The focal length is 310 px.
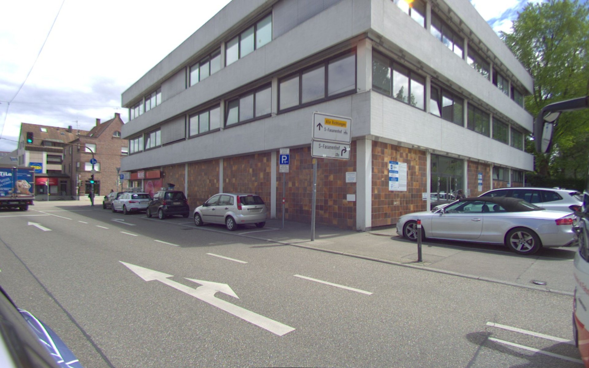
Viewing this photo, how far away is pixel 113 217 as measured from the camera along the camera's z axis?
19760mm

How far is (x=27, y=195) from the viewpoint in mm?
22065

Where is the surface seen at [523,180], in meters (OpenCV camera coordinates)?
(22.21, -0.24, 29.06)

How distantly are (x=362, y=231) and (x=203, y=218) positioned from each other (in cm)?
666

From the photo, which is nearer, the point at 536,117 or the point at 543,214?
the point at 543,214

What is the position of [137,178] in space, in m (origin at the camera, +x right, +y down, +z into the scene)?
(-15.26, -0.40, 30.66)

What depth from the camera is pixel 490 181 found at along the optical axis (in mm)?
21830

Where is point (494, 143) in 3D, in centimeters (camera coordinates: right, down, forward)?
(1379, -260, 2060)

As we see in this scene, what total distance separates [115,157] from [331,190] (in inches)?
2004

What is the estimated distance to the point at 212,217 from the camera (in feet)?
41.7

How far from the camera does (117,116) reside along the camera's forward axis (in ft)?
173

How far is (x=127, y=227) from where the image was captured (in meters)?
13.7

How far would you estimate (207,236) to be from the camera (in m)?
11.0

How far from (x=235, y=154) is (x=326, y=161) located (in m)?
6.26

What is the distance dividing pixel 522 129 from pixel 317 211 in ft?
85.2

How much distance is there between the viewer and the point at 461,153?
16.4 meters

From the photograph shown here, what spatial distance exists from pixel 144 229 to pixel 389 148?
10835 mm

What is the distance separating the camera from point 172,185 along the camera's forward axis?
82.4ft

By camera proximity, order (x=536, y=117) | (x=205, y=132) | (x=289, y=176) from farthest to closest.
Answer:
(x=536, y=117) > (x=205, y=132) > (x=289, y=176)

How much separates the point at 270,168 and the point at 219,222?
4450 mm

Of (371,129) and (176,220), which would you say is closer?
(371,129)

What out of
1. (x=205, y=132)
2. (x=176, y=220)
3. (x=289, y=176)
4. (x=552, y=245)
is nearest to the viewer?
(x=552, y=245)

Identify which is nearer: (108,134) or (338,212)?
(338,212)
